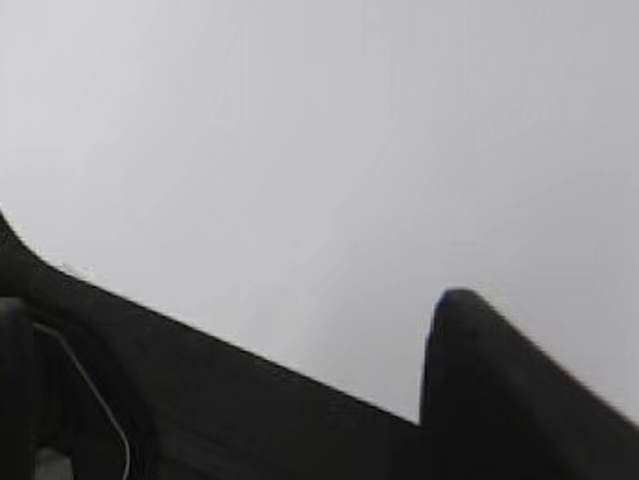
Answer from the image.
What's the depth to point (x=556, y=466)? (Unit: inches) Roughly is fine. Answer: 3 inches or so.
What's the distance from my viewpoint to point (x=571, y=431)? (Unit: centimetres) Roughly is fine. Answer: It's 9 centimetres away.
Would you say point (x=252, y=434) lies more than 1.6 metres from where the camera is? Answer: no
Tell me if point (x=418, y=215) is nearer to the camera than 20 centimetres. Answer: no
